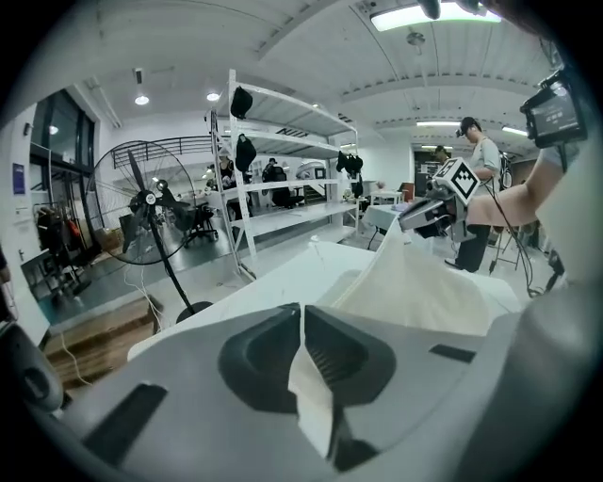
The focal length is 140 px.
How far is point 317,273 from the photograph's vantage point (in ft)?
1.295

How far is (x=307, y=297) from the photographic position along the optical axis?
0.312 meters

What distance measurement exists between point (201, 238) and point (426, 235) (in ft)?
9.241

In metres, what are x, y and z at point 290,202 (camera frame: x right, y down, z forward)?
(-0.202, -0.707, 2.818)

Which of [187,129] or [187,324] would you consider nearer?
[187,324]

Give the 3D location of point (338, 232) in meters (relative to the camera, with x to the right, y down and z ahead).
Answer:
(0.649, -0.082, 2.380)

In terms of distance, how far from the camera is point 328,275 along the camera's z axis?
0.381 metres

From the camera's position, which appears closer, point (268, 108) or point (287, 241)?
point (268, 108)

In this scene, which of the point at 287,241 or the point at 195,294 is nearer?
the point at 195,294

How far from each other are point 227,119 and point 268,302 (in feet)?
6.027

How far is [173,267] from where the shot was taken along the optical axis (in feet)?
4.403

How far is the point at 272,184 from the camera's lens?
3.761ft

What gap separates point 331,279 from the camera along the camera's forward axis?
0.366 meters

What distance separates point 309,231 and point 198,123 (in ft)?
21.284

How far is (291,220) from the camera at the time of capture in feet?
4.612

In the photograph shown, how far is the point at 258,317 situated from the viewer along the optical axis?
0.261 feet

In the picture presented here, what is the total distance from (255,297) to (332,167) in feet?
8.631
